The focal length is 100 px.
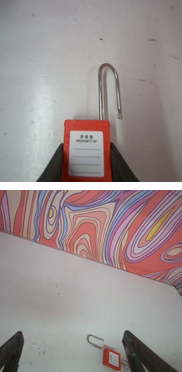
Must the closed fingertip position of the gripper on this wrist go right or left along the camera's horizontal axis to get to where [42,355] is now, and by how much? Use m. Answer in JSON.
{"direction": "left", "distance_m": 0.107}

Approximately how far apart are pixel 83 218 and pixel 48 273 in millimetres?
278

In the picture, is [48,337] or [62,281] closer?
[48,337]

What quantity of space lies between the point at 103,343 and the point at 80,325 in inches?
3.50

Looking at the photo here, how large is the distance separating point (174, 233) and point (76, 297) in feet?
1.814

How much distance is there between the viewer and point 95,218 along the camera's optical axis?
46.1cm

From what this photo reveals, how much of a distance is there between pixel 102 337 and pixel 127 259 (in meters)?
0.454

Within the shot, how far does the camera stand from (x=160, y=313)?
0.572 m

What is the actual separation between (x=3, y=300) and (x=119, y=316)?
0.417 metres

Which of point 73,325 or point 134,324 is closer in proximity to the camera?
point 73,325

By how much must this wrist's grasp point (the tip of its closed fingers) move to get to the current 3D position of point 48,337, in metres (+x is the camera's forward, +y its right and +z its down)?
(0.179, -0.102, 0.099)

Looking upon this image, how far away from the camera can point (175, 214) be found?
0.505 meters

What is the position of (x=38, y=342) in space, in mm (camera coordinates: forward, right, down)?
(252, -142, 154)

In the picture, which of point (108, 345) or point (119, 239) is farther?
point (119, 239)

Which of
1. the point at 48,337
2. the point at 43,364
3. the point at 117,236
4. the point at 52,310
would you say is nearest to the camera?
the point at 43,364

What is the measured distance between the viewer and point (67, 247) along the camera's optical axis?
1.762 feet

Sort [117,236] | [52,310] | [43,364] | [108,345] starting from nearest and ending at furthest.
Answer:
[43,364], [52,310], [108,345], [117,236]

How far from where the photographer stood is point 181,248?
2.085ft

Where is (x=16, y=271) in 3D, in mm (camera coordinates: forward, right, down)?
(327, -273, -33)

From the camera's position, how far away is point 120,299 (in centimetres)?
49.6

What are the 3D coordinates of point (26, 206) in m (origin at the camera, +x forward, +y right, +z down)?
(0.380, -0.271, -0.293)

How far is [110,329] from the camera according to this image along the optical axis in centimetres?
38.3

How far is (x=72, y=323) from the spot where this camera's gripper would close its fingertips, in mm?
250

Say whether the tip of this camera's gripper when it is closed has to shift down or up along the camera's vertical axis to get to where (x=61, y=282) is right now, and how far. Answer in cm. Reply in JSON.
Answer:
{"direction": "up", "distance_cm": 4.6}

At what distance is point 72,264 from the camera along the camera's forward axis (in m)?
0.482

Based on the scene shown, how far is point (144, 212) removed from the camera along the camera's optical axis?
0.478 m

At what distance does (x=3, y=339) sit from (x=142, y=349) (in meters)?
0.302
